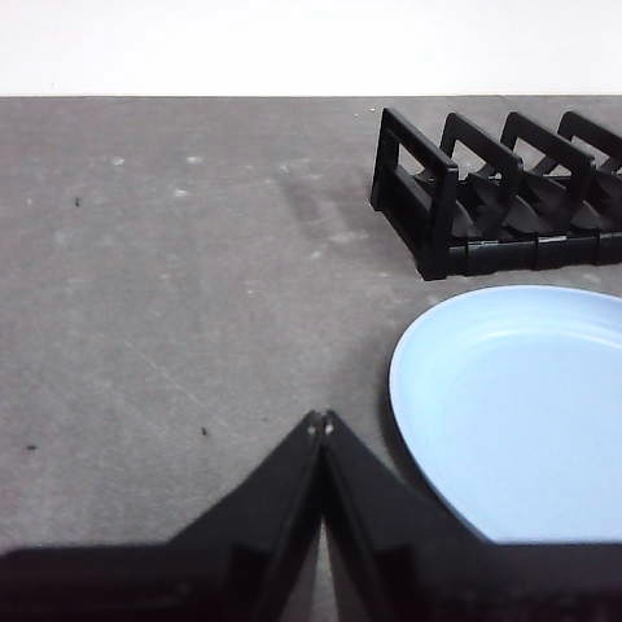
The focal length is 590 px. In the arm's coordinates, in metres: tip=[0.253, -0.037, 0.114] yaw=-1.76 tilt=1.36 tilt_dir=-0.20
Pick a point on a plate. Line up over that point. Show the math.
Plate: at (560, 414)
Going straight down, the gripper lands: below the image
Offset right in the image ≈ 0.126 m
Offset up in the image ≈ 0.122 m
Image right, in the arm's axes = (cos(yaw), sin(yaw)) = (cos(-1.76), sin(-1.76)) = (-0.188, -0.982)
Image up, in the arm's axes = (-sin(yaw), cos(yaw)) = (0.982, -0.188)
Move = offset right × image right + offset up × image up = 0.126 × (-0.188, -0.982) + 0.122 × (0.982, -0.188) = (0.096, -0.147) m
New position = tip + move = (0.253, -0.037) + (0.096, -0.147) = (0.349, -0.184) m
Distance to move = √(0.096² + (-0.147)²) = 0.176 m
Lined up before moving (within 0.02 m)? 0.176 ≥ 0.02, so no
